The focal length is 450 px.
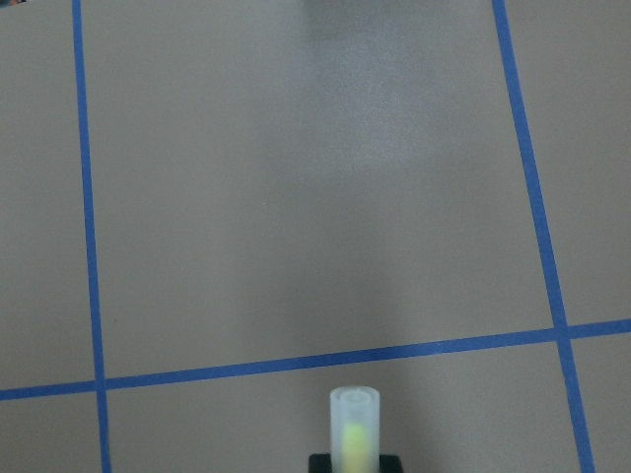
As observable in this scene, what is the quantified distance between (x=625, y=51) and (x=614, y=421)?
29.0 cm

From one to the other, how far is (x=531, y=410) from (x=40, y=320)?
44.4cm

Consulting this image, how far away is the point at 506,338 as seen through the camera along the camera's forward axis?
1.182ft

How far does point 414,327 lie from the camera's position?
0.37 m

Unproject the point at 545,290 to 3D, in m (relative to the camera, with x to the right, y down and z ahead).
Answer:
(0.181, 0.044, 0.358)

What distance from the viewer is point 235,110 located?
0.42m

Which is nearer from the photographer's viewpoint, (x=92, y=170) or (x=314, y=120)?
(x=314, y=120)

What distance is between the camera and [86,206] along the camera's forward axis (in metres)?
0.44

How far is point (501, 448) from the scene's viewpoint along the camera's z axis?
354 mm

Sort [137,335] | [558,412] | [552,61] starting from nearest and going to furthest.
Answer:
1. [558,412]
2. [552,61]
3. [137,335]

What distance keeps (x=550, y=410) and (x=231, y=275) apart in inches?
11.06

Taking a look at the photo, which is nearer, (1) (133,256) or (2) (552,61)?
(2) (552,61)

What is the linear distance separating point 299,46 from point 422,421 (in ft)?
1.12

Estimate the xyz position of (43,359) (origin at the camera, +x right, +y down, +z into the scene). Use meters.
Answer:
(-0.259, 0.119, 0.433)

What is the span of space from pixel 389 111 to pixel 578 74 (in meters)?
0.15

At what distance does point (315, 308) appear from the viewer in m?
0.39

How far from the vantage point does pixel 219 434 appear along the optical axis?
0.40 meters

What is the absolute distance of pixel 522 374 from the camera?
35.6 centimetres

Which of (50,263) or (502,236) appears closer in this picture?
(502,236)

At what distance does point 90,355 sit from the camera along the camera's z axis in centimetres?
42.4

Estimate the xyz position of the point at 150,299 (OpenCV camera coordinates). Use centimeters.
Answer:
(-15.2, 5.9, 41.9)

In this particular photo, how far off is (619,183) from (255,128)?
0.30m

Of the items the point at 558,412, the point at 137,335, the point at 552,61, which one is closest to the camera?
the point at 558,412
